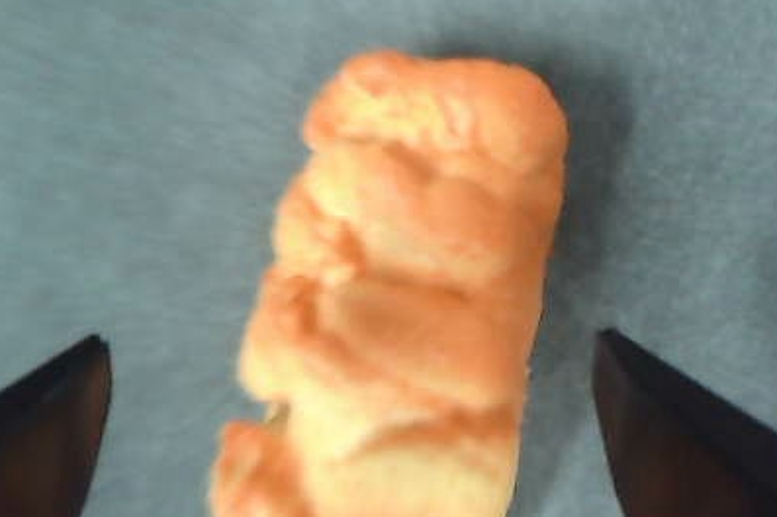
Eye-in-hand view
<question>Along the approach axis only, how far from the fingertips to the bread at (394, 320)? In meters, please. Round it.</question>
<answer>0.03 m</answer>
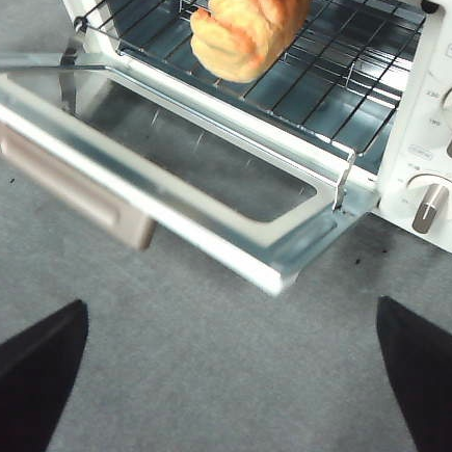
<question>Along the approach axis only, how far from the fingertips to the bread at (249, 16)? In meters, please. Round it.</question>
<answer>0.23 m</answer>
